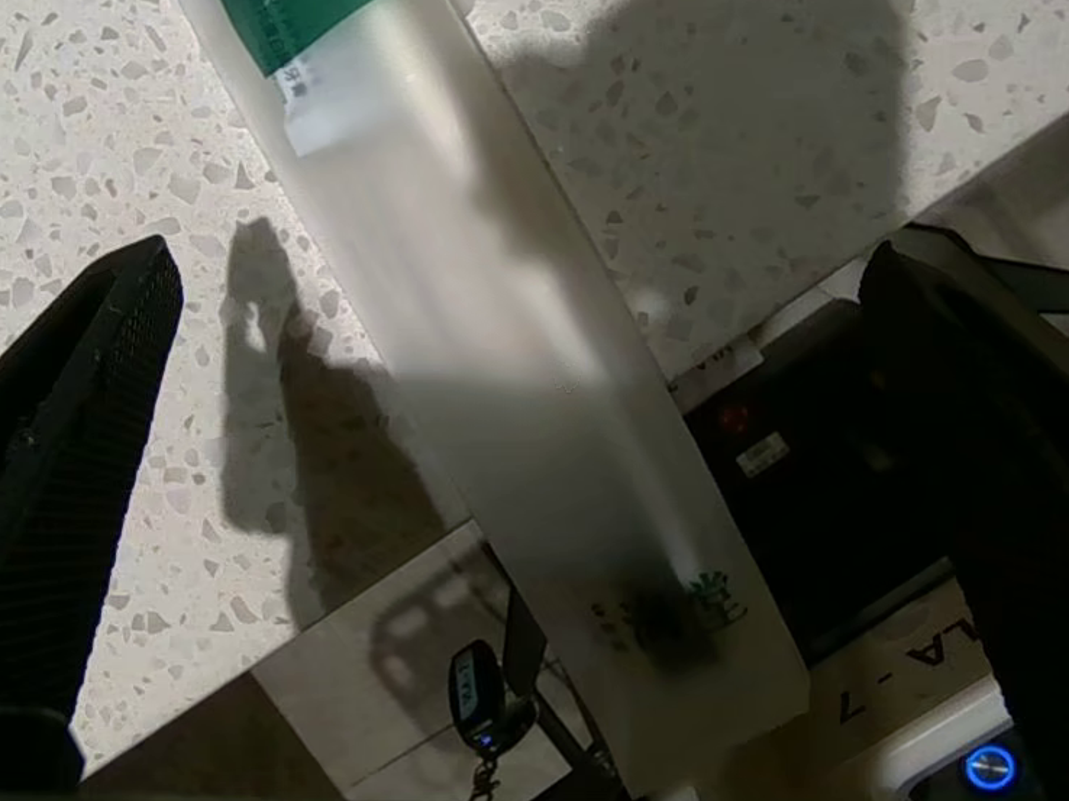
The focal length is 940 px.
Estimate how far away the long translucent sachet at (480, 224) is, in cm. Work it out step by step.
True span ≈ 4.0 cm
Opposite edges: (349, 298), (556, 182)
Span in pixels = √((556 - 349)² + (298 - 182)²) = 237 px
Depth = focal length · true span / span in pixels = 940 · 4.0 / 237 = 15.9 cm
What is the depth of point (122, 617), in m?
0.177
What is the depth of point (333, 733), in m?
1.137
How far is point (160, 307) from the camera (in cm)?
12.8
